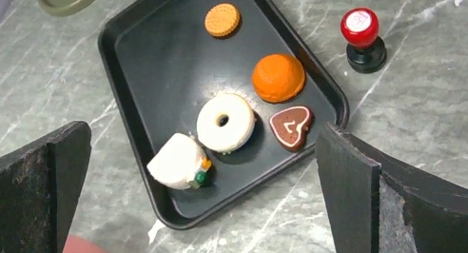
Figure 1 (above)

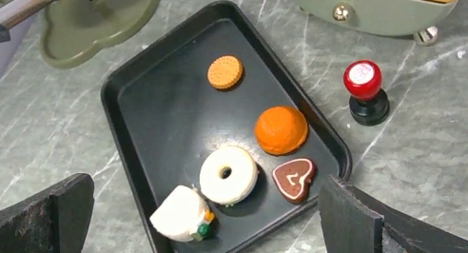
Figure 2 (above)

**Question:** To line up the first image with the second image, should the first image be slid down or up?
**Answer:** Down.

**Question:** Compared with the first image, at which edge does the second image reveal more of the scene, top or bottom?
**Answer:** Top.

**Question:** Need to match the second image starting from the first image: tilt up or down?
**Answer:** Up.

